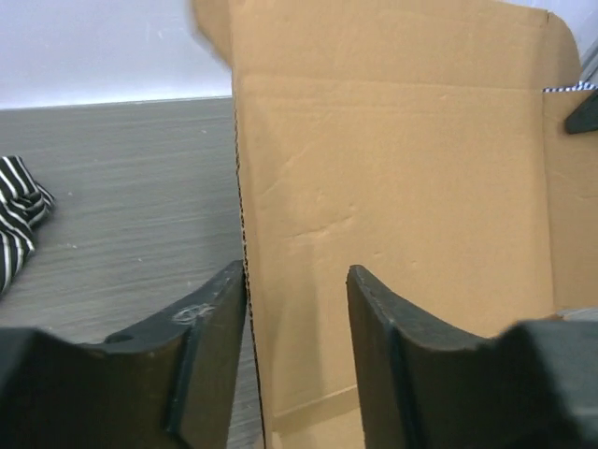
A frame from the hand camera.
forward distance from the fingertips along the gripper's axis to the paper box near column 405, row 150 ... 0.102 m
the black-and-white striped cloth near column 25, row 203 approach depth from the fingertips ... 0.138 m
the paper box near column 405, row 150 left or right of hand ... Right
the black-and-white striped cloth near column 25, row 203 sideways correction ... Left by 0.243 m
